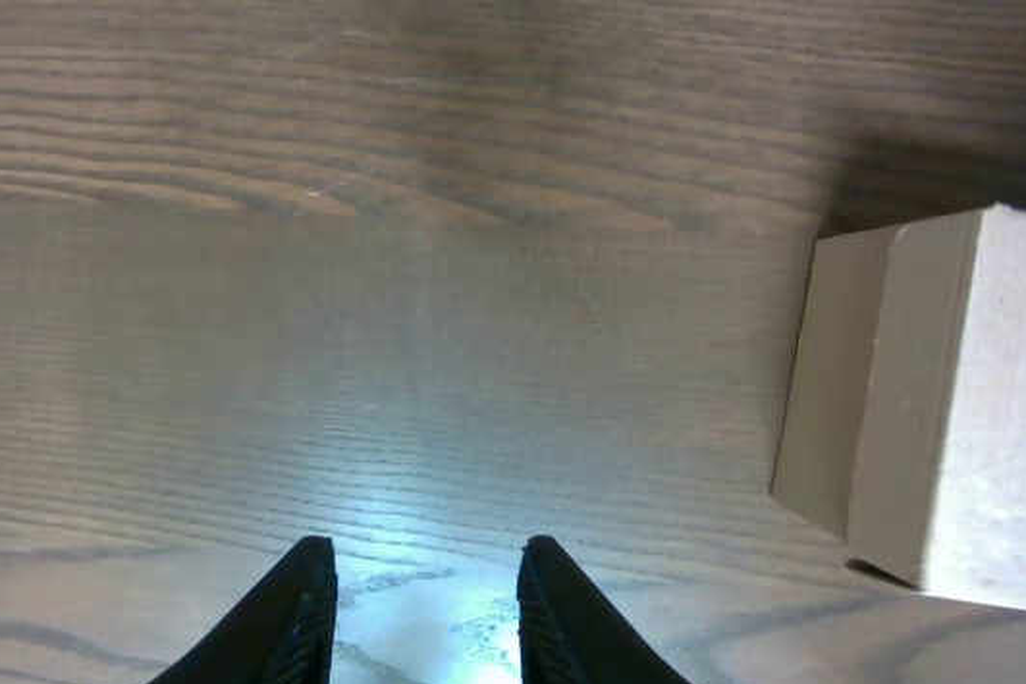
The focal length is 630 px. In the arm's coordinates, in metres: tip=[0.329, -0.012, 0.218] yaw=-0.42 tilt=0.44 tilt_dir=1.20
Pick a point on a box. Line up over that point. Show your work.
Box: at (907, 436)
Where the gripper would land: (430, 406)
Error right in the image ≈ 0.178 m
Error up in the image ≈ -0.001 m
Image right, in the arm's axes = (cos(yaw), sin(yaw)) = (cos(-0.42), sin(-0.42)) = (0.913, -0.408)
Image up, in the arm's axes = (-sin(yaw), cos(yaw)) = (0.408, 0.913)
Move = error right · image right + error up · image up = 0.178 · (0.913, -0.408) + (-0.001) · (0.408, 0.913) = (0.162, -0.074) m
New position = tip + move = (0.329, -0.012) + (0.162, -0.074) = (0.491, -0.086) m
Distance to move = √(0.162² + (-0.074)²) = 0.178 m
Lined up before the move (within 0.02 m)? 0.178 ≥ 0.02, so no
